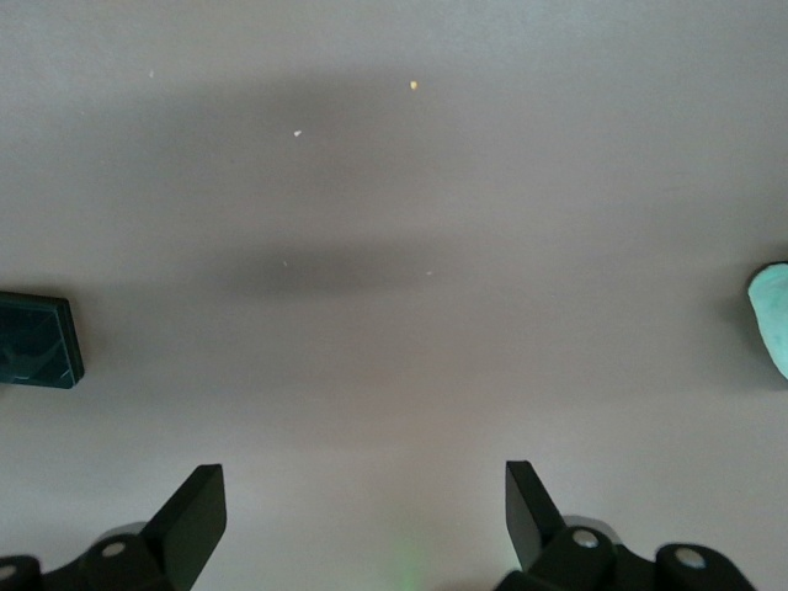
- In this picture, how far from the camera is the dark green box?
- Estimated at 38.5 centimeters.
